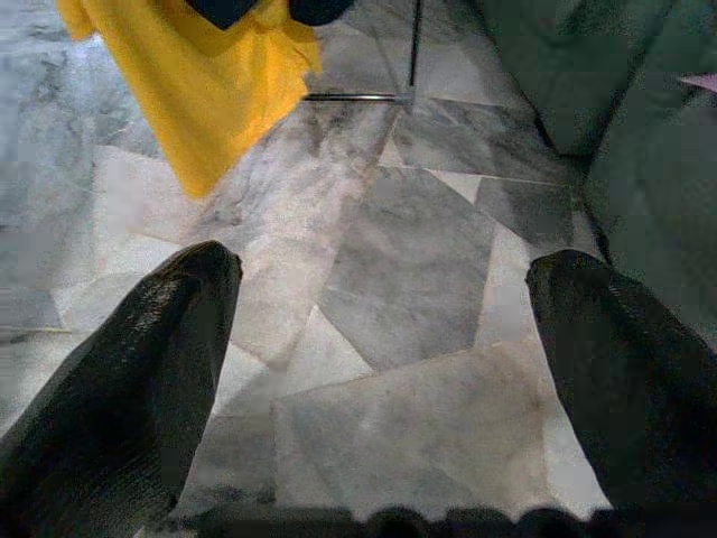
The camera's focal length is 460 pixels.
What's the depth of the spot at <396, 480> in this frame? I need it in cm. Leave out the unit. 69.0
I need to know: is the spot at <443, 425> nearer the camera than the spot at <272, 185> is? Yes.
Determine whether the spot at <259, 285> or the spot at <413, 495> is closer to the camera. spot at <413, 495>
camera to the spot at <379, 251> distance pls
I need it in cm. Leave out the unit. 92.7
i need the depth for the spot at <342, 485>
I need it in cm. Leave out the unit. 67.9
